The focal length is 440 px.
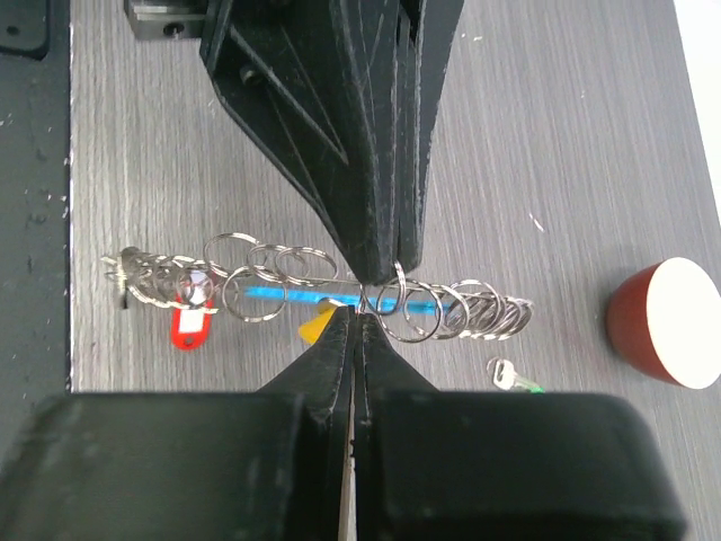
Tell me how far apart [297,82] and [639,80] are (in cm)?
57.5

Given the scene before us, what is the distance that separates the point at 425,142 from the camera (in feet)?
0.385

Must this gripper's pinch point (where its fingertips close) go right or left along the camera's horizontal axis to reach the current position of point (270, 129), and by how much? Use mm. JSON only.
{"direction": "left", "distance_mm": 25}

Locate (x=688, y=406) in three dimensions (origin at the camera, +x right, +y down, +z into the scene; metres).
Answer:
(0.350, 0.146, 0.468)

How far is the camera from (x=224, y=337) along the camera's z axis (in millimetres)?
279

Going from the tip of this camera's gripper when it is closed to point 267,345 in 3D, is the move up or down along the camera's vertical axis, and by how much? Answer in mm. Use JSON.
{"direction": "down", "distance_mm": 32}

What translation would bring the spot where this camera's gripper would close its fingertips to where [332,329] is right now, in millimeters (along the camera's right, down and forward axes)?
(-5, -1, -27)

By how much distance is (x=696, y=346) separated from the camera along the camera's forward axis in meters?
0.400

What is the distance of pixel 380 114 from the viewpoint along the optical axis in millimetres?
105

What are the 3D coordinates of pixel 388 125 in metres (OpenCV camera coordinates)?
(0.006, -0.035, 0.108)

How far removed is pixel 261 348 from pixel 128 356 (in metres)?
0.078

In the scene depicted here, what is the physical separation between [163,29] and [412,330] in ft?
0.857

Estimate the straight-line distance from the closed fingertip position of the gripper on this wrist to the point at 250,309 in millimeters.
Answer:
156

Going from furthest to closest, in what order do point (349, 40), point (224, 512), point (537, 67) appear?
point (537, 67) → point (349, 40) → point (224, 512)

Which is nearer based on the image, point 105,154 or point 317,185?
point 317,185

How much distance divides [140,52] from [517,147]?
0.325 m

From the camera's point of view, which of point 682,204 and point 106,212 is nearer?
point 106,212

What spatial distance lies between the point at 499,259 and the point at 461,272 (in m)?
0.045

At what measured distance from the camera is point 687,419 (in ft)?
1.524

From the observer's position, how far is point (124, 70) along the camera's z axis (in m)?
0.279

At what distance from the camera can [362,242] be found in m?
0.128

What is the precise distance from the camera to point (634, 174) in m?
0.496

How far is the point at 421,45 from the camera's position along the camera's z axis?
0.105m

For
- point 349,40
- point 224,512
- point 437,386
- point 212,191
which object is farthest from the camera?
point 437,386

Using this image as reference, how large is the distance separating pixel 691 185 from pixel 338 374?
2.058ft

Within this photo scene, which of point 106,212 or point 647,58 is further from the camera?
point 647,58

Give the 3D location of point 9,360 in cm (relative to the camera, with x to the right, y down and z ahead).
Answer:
(-18.6, 4.8, 23.0)
